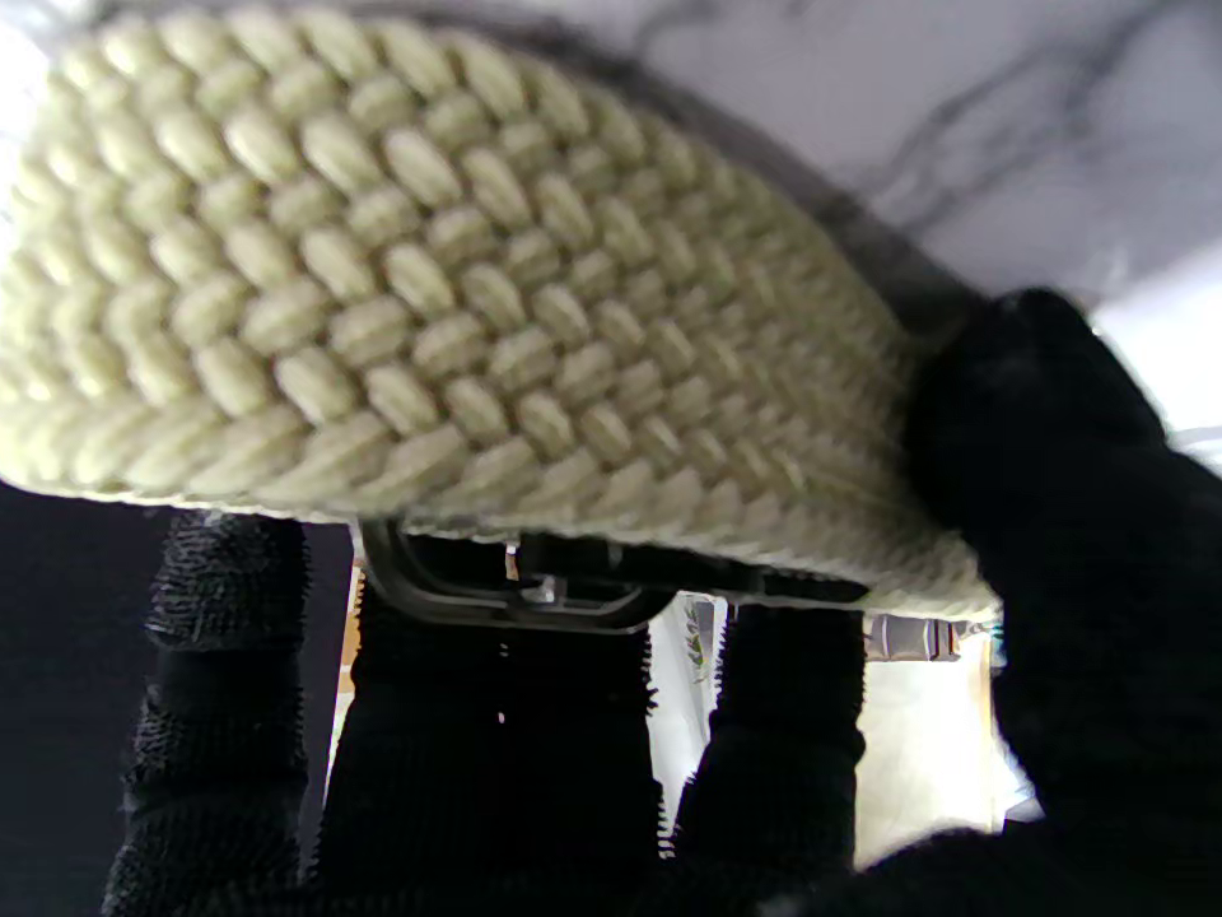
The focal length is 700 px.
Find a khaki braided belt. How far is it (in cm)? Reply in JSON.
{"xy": [400, 291], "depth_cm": 5.0}
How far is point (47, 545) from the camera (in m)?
0.150
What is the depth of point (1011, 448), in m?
0.064
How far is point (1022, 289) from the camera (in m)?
0.080
